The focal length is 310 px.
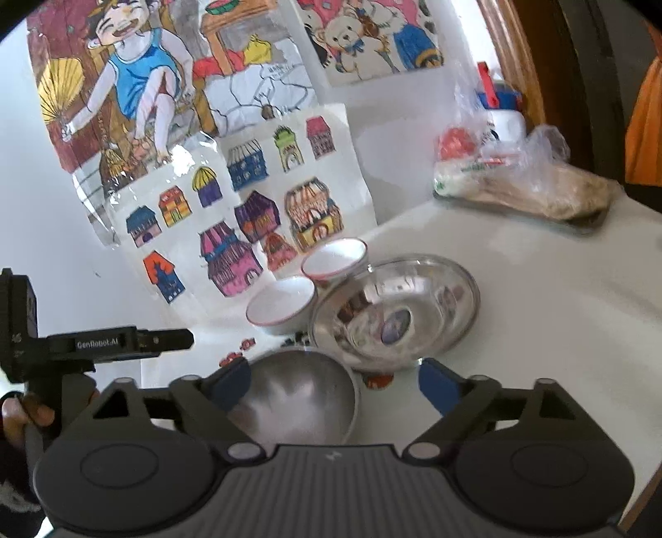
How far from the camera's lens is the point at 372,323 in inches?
12.36

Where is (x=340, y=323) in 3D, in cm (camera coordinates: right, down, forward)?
(0.5, 3.7, 31.5)

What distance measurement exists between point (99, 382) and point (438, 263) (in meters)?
0.577

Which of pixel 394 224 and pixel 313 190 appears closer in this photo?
pixel 313 190

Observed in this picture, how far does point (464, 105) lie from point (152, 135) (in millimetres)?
507

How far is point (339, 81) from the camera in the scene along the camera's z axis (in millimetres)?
402

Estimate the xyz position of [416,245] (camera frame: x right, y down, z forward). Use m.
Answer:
(0.117, -0.061, 0.427)

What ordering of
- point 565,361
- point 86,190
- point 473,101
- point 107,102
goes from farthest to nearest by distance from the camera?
point 473,101 > point 86,190 > point 107,102 > point 565,361

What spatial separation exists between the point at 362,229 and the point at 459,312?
28.9 cm

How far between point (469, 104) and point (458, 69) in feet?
0.367

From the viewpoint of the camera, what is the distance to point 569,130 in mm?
459

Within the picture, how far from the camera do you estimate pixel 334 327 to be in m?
0.309

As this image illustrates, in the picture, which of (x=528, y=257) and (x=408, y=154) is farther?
(x=408, y=154)

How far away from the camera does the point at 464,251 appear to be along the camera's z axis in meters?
0.372

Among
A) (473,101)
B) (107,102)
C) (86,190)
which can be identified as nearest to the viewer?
(107,102)

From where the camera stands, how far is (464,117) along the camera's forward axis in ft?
1.446

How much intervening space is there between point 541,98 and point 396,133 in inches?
12.24

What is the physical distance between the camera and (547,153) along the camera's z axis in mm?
345

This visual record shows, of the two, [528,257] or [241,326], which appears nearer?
[528,257]

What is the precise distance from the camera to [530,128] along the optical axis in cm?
45.0

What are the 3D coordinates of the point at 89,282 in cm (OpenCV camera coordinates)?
(-37.8, -0.8, 35.9)

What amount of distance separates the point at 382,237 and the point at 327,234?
89mm

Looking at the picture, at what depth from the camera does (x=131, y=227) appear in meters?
0.362
